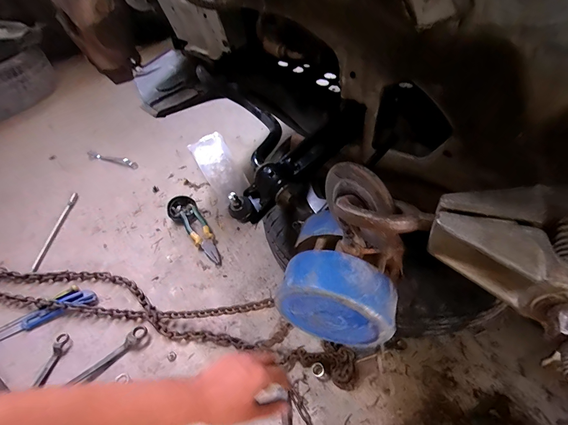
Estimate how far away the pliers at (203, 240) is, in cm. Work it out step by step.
Edges: (185, 207), (220, 265)
Physical size parallel to the image plane ≈ 17.7 cm
Size in pixels = √((220 - 185)² + (265 - 207)²) = 68 px
Focal length ≈ 310 px
Depth = focal length × physical size / size in pixels = 310 × 17.7 / 68 = 80.7 cm
